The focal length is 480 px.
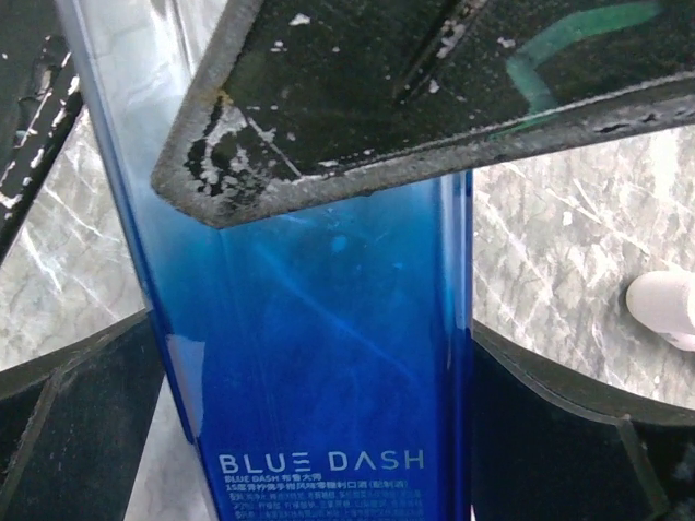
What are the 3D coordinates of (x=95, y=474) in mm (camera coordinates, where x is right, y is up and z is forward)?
(-54, -46, 97)

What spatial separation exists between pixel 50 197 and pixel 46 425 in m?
0.160

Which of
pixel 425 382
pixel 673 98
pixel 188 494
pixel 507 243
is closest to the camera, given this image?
pixel 673 98

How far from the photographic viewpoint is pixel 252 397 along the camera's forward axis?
0.107 metres

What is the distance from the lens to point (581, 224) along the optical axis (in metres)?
0.287

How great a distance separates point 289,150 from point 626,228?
0.293 meters

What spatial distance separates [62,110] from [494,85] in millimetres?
213

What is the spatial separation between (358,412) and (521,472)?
0.034 meters

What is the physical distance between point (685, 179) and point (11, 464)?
36.5cm

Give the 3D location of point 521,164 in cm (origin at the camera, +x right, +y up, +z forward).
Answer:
(9.8, 5.4, 27.4)

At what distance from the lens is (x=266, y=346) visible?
0.106m

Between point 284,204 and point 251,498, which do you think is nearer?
point 284,204

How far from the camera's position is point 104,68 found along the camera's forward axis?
6.8cm

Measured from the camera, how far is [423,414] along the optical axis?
0.103 m

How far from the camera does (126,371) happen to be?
11.3cm

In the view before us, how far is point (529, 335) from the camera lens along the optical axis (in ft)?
0.917

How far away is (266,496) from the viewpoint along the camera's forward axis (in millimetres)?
105

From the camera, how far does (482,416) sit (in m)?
0.109

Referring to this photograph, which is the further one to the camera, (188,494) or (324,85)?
(188,494)

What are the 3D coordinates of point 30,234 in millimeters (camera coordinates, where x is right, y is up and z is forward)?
(-143, 12, 203)

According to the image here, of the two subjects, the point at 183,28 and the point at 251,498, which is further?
the point at 251,498

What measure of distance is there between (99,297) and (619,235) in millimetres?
292

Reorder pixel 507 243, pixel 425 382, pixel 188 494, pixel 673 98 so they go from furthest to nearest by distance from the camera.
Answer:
pixel 507 243 → pixel 188 494 → pixel 425 382 → pixel 673 98
